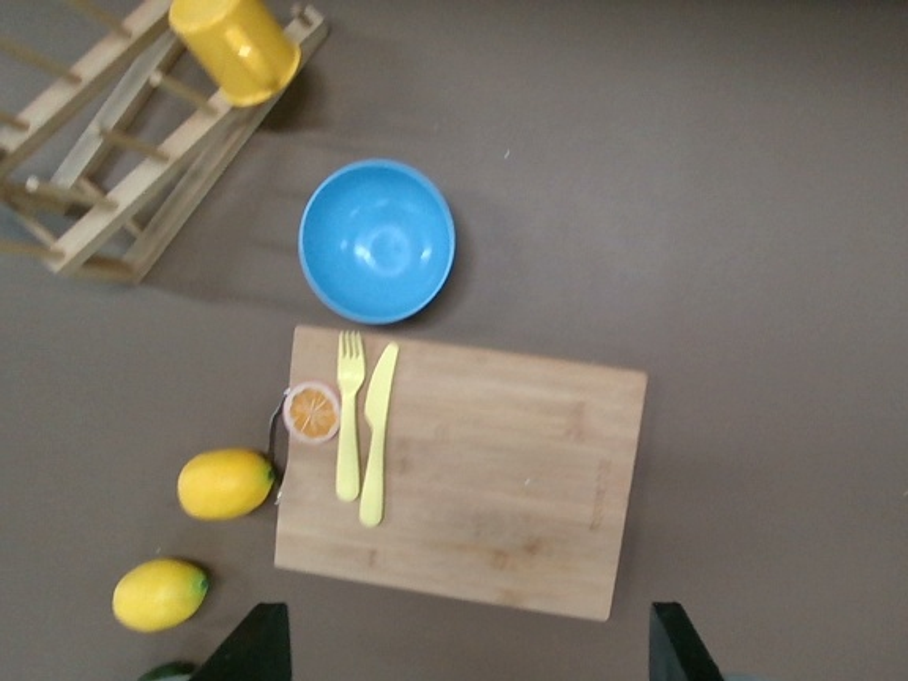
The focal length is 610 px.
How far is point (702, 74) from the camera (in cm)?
53.0
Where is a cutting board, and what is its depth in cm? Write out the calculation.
Pixel: (513, 448)
Edges: (289, 444), (628, 497)
Size in pixels = sqrt((628 - 289)^2 + (497 - 444)^2) = 343 px
True size ≈ 32.8 cm
Distance = focal length * true size / size in pixels = 610 * 32.8 / 343 = 58.3 cm
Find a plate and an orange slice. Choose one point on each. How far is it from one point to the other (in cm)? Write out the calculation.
Plate: at (375, 237), depth ≈ 55.7 cm
Orange slice: at (309, 405), depth ≈ 58.0 cm
Difference across the image ≈ 16.9 cm
Depth difference = 58.0 - 55.7 = 2.3 cm
Straight-line distance = sqrt(difference across the image^2 + depth difference^2) = sqrt(16.9^2 + 2.3^2) = 17.1 cm
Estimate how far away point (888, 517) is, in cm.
55.6
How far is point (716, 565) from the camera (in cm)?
57.4
